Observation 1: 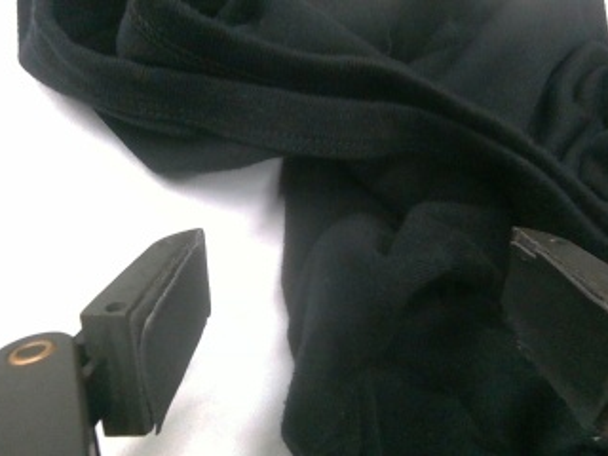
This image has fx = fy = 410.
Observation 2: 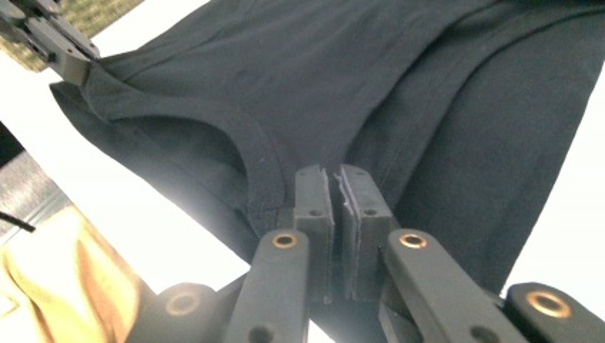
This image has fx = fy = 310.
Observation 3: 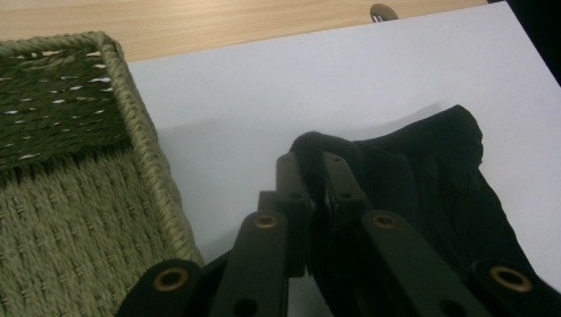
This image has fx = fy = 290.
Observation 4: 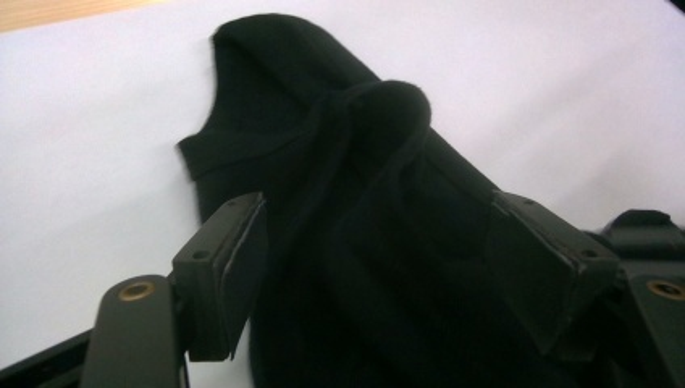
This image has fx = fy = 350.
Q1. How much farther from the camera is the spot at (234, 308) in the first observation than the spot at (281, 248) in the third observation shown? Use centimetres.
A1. 7.3 cm.

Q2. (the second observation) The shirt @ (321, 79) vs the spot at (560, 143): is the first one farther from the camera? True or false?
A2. True.

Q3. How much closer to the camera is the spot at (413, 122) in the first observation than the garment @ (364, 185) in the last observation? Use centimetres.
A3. 6.2 cm.

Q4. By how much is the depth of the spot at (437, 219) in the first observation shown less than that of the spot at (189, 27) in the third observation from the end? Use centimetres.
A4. 20.2 cm.

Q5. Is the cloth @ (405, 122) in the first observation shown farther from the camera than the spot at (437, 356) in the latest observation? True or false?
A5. False.

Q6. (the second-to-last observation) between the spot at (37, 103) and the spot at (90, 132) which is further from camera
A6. The spot at (90, 132).

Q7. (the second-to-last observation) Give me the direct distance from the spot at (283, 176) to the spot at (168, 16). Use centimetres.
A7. 27.6 cm.

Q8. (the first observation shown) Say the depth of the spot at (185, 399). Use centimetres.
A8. 12.2 cm.

